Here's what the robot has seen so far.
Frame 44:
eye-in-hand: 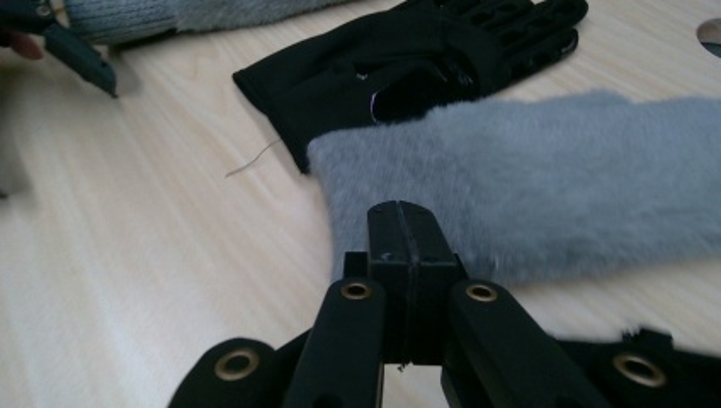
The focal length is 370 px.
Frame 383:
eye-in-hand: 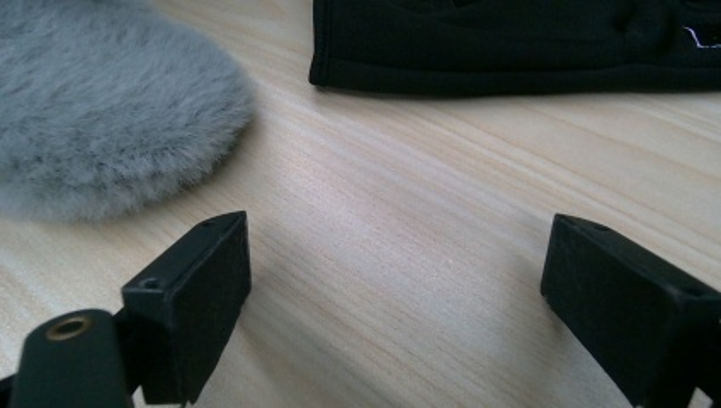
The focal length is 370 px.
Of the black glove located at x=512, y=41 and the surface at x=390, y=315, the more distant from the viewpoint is the black glove located at x=512, y=41.
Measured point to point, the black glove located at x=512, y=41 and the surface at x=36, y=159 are 15.0 cm apart.
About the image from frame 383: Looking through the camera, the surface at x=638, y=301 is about 6.0 cm away.
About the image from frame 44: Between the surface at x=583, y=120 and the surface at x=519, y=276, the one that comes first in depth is the surface at x=519, y=276.
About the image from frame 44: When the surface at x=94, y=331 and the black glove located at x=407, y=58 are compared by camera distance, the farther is the black glove located at x=407, y=58.
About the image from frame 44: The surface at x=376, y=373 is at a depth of 5.2 cm.
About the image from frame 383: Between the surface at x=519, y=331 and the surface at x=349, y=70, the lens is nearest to the surface at x=519, y=331.
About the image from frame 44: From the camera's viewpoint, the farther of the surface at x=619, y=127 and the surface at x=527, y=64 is the surface at x=527, y=64.
